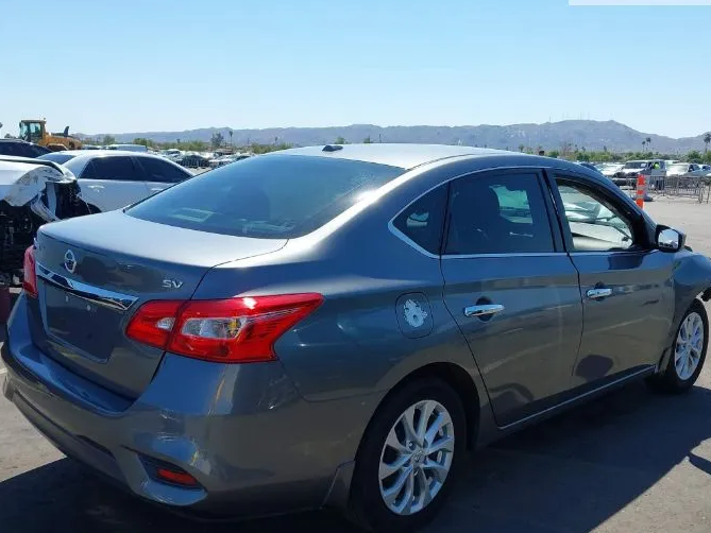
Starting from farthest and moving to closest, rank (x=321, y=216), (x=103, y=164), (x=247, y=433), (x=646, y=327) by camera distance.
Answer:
1. (x=103, y=164)
2. (x=646, y=327)
3. (x=321, y=216)
4. (x=247, y=433)

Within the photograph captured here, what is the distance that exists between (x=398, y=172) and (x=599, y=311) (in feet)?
4.88

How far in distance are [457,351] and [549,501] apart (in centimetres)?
105

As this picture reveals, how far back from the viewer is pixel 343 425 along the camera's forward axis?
2949 millimetres

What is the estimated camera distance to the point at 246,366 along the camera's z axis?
2692mm

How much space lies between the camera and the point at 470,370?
344cm

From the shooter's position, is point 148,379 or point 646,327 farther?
point 646,327

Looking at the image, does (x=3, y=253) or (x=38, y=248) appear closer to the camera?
(x=38, y=248)

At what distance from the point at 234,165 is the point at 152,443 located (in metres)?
1.96

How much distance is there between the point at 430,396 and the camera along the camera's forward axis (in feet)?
10.9

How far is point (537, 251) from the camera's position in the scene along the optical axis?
395cm

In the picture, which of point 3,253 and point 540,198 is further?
point 3,253

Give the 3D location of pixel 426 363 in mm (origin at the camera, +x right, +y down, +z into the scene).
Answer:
(296, 404, 3193)

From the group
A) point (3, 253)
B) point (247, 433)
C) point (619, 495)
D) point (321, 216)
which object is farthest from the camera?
point (3, 253)

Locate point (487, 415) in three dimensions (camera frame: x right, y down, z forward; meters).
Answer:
(0.63, 0.71, 3.65)

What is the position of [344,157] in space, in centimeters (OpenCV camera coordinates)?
(-5, -56, 399)

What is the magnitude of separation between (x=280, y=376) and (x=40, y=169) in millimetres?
5469

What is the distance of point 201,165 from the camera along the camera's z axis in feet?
159

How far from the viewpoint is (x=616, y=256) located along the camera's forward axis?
4490 millimetres

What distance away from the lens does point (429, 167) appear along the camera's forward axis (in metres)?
3.67

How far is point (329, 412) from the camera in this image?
114 inches

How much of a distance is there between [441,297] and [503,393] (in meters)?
0.70

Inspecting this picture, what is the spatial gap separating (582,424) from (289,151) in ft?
8.28
